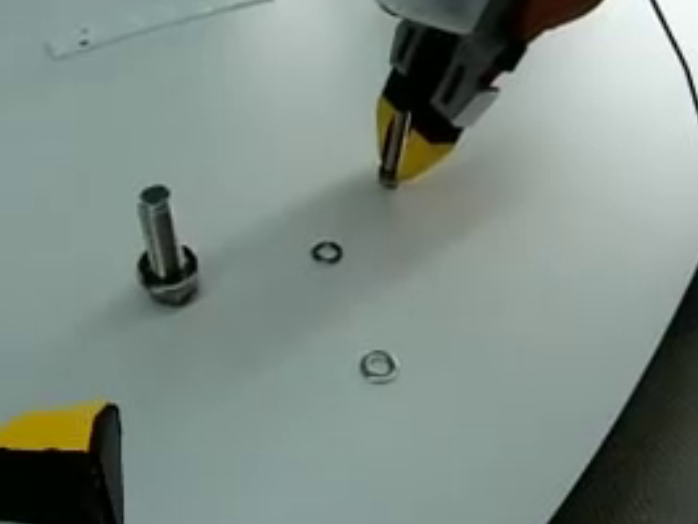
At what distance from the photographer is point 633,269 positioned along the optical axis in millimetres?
351

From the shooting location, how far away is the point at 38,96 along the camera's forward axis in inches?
17.27

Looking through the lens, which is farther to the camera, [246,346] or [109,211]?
[109,211]

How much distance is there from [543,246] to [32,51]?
0.536 metres

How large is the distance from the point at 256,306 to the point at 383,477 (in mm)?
118

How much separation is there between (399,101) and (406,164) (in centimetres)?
4.3

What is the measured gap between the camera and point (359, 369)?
0.284m

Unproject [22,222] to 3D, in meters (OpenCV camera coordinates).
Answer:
(-0.220, -0.018, 0.329)

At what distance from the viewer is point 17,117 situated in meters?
0.413

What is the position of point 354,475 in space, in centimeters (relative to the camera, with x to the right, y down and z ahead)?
(0.1, 9.8, 24.3)

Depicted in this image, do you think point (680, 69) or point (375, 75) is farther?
point (680, 69)

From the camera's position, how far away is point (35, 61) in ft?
1.592

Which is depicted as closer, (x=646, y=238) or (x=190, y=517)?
(x=190, y=517)

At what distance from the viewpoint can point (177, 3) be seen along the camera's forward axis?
60.8cm

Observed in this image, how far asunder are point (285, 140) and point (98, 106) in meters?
0.173

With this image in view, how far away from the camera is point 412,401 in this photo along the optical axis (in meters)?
0.273

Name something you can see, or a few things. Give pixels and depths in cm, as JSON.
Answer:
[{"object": "large bolt", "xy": [161, 246], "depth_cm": 27.7}, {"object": "inner washer", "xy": [325, 251], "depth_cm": 34.1}]

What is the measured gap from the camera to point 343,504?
0.761 ft
